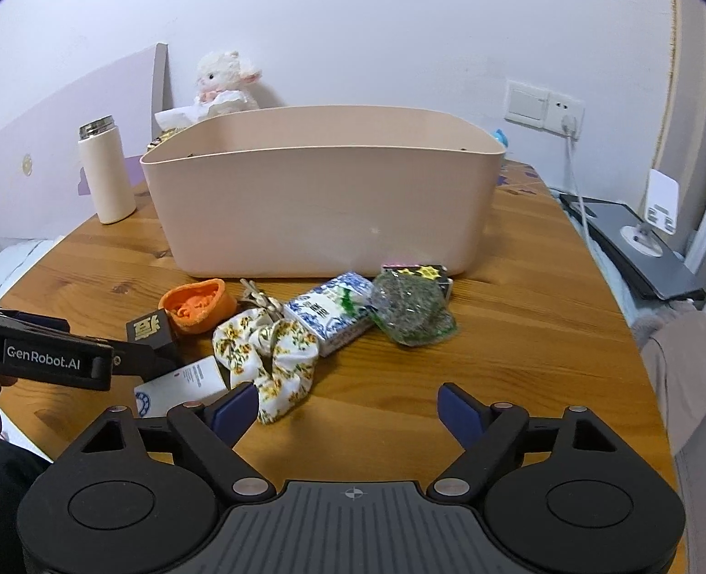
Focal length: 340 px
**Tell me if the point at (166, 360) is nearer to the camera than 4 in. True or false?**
false

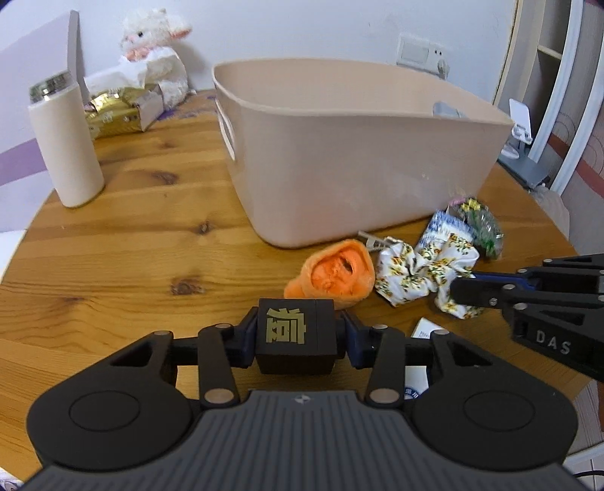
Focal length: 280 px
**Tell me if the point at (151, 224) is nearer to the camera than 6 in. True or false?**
false

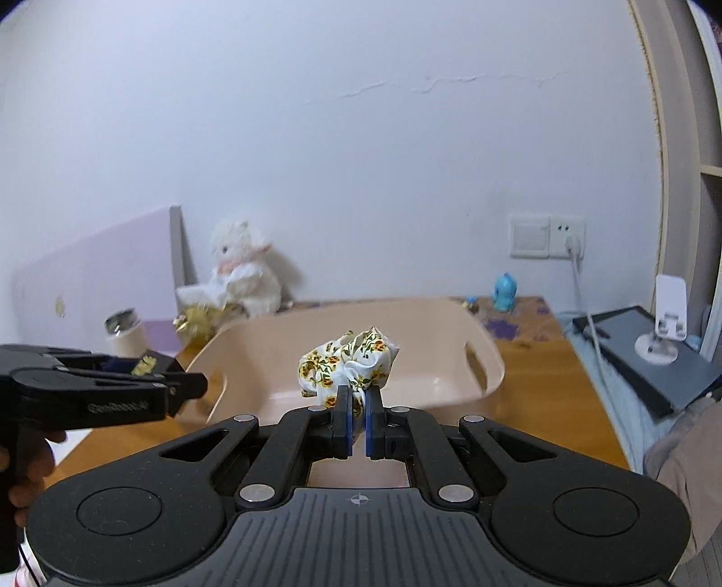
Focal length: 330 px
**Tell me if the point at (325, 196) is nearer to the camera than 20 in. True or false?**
false

